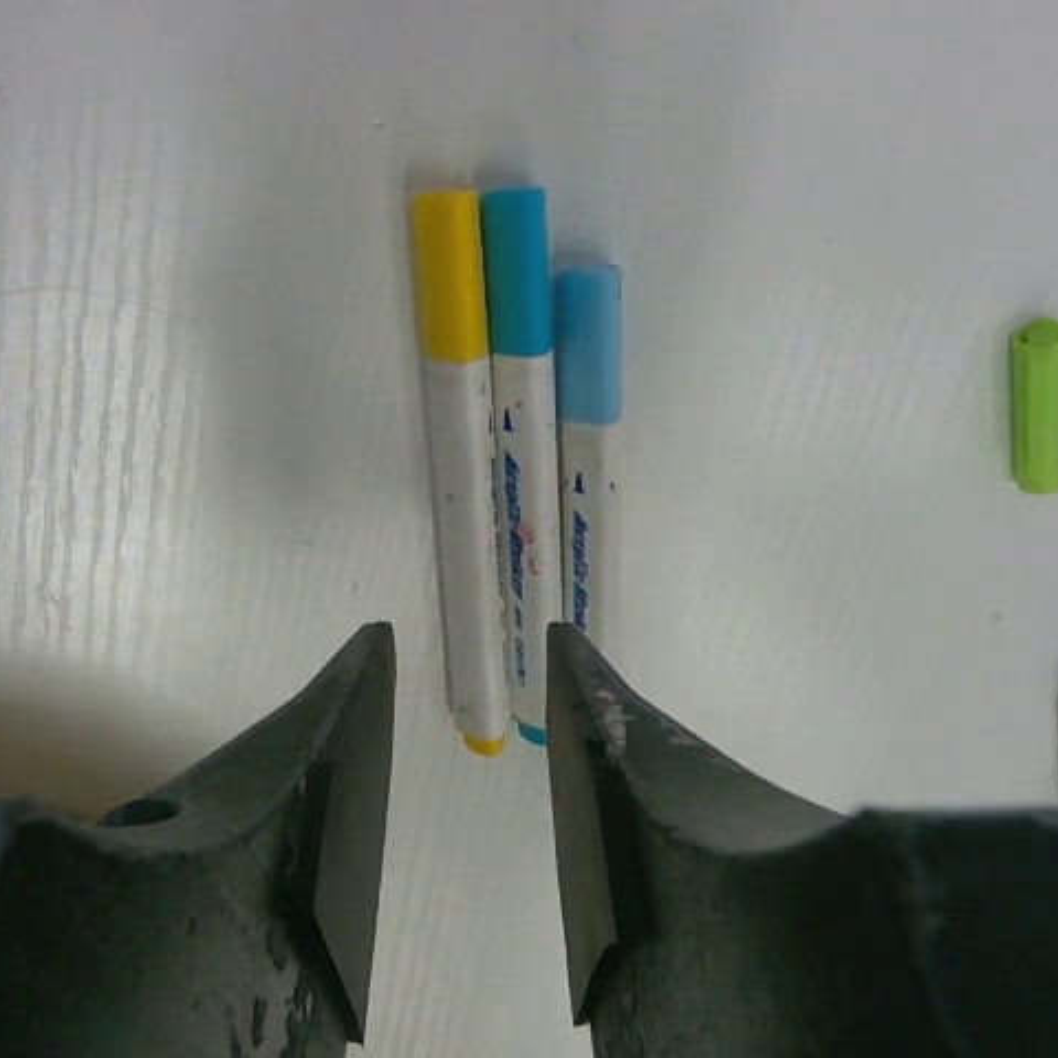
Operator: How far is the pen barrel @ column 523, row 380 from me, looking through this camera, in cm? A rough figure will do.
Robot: 17 cm from the camera.
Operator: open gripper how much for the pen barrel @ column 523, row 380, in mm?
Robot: Something like 12 mm.
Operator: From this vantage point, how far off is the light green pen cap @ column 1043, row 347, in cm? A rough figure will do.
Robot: Somewhere near 20 cm.
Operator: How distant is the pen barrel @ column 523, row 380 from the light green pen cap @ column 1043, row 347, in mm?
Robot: 125 mm or so.
